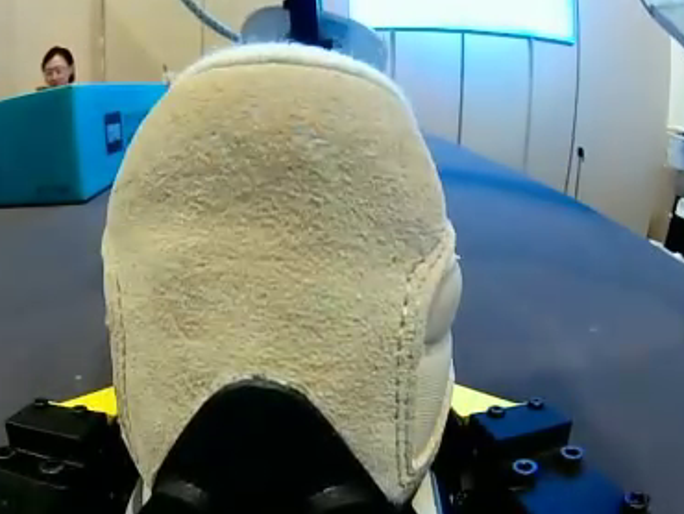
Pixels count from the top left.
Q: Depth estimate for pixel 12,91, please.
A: About 158.4 cm from the camera.
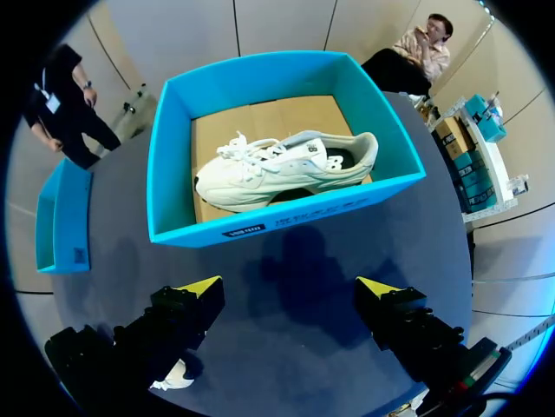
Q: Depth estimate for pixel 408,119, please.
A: About 41.2 cm from the camera.
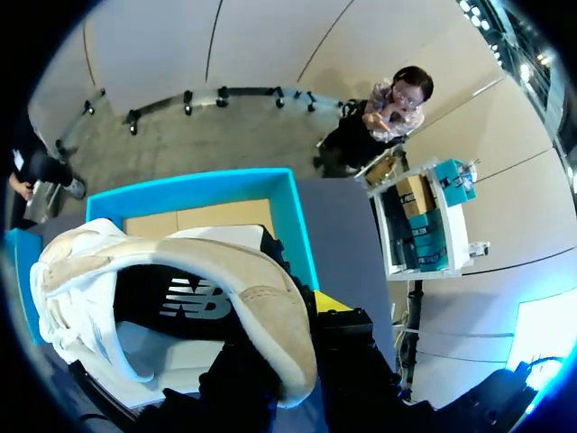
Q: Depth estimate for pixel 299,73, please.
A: About 130.6 cm from the camera.
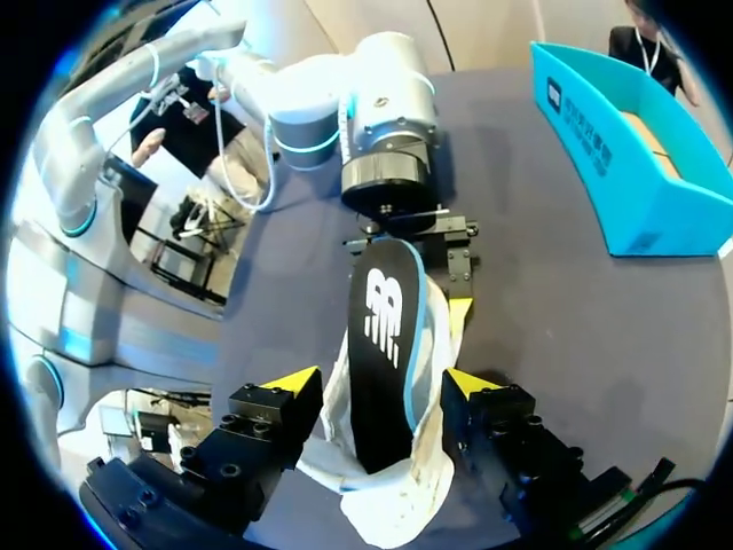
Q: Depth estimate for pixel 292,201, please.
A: About 44.7 cm from the camera.
